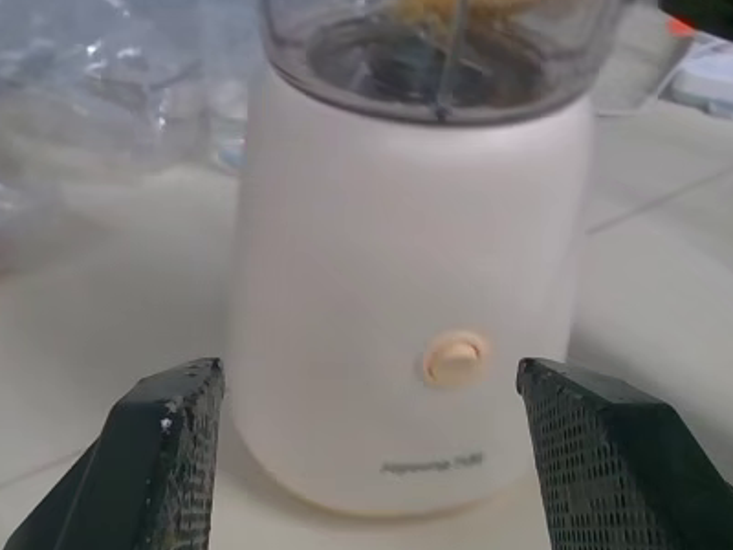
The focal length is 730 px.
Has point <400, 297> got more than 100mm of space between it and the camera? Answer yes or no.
yes
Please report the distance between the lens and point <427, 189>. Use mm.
212
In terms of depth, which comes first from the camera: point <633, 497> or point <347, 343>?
point <633, 497>
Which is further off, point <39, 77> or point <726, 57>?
point <726, 57>
